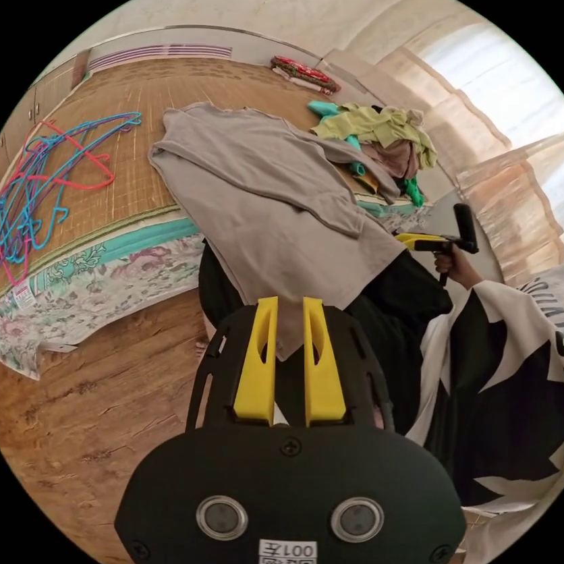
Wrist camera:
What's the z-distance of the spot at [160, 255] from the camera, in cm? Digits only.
29.6
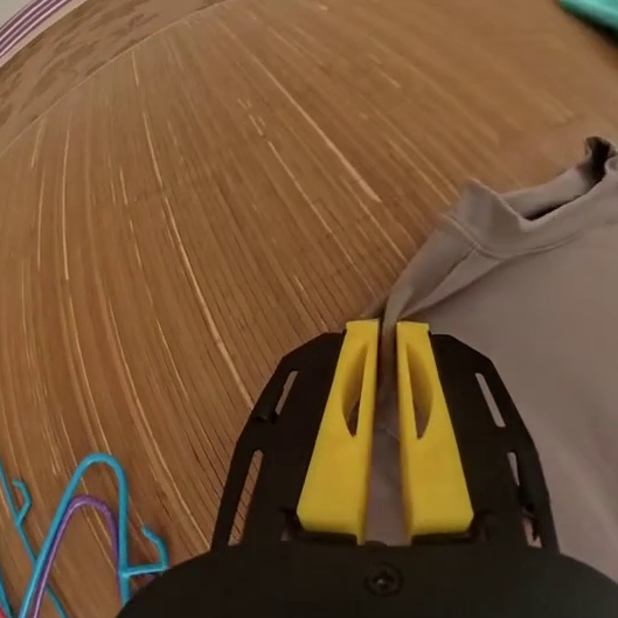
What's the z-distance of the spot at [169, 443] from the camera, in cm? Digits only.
19.6
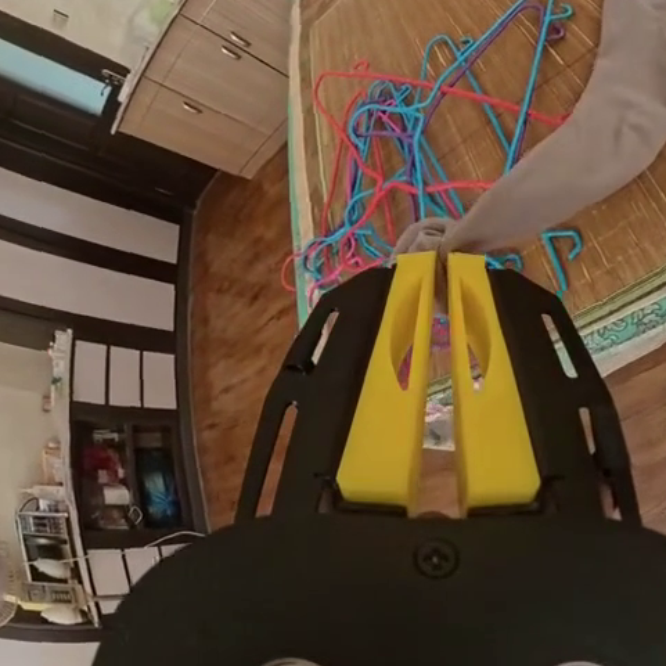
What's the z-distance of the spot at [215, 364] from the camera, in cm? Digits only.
239.2
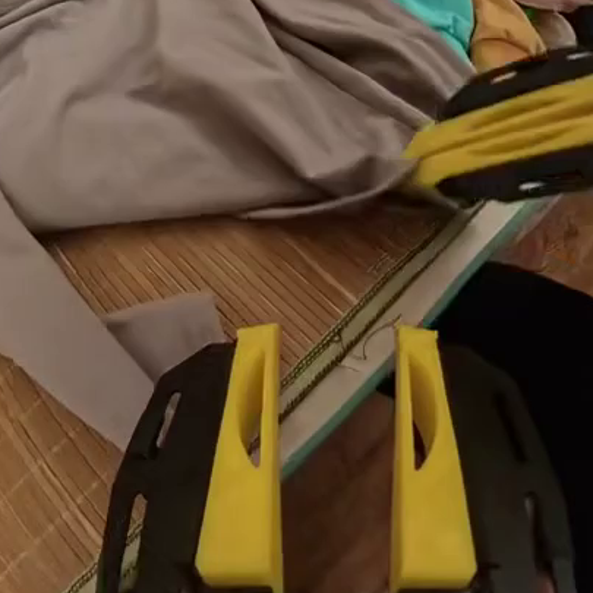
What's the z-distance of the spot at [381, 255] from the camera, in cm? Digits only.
23.2
